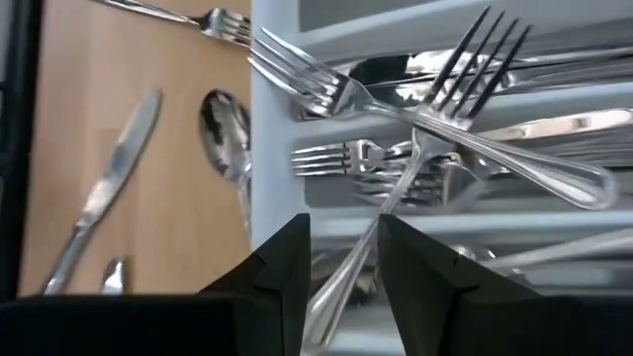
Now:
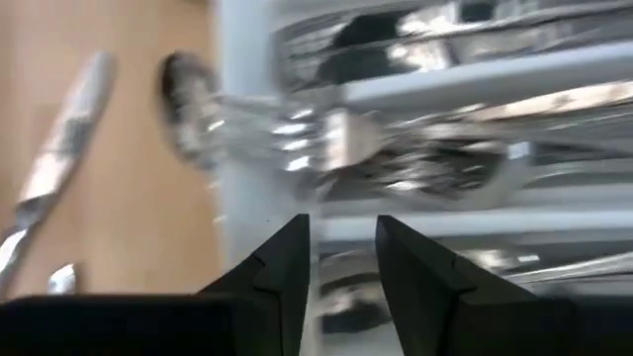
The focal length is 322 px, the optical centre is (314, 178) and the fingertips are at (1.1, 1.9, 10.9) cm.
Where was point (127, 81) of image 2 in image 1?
[173, 111]
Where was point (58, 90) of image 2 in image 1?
[118, 117]
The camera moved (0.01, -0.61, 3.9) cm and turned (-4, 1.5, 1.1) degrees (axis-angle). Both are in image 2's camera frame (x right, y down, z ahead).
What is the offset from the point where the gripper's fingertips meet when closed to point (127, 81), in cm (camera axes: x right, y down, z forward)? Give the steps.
In image 1: (173, 111)
Lens distortion: small
Corrected for the turn = (173, 111) rotated by (4, -1.5, -1.1) degrees = (159, 89)
Disparity in x = 159 - 127 = 32 px
Pixels from centre = 159 - 314 = -155 px
Depth = (focal length * move right - pixels from centre * move ahead) / disparity = (322 * 0.01 - (-155) * 3.9) / 32 = (3.22 - (-604.5)) / 32 = 607.72 / 32 = 19.0 cm
Right of the camera ~ -11.2 cm
Down from the camera ~ -5.8 cm
From the fingertips = (right, down, depth) - fingertips = (-11.2, -5.8, 19.0) - (1.1, 1.9, 10.9) = (-12.3, -7.7, 8.1) cm
Between the fingers? no
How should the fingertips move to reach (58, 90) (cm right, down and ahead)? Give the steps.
In image 1: (118, 117)
Lens distortion: small
Corrected for the turn = (118, 117) rotated by (4, -1.5, -1.1) degrees = (102, 96)
Disparity in x = 102 - 58 = 44 px
Pixels from centre = 102 - 314 = -212 px
Depth = (focal length * move right - pixels from centre * move ahead) / disparity = (322 * 0.01 - (-212) * 3.9) / 44 = (3.22 - (-826.8)) / 44 = 830.02 / 44 = 18.9 cm
Right of the camera ~ -15.2 cm
Down from the camera ~ -5.2 cm
From the fingertips = (right, down, depth) - fingertips = (-15.2, -5.2, 18.9) - (1.1, 1.9, 10.9) = (-16.3, -7.1, 8.0) cm
Between the fingers? no
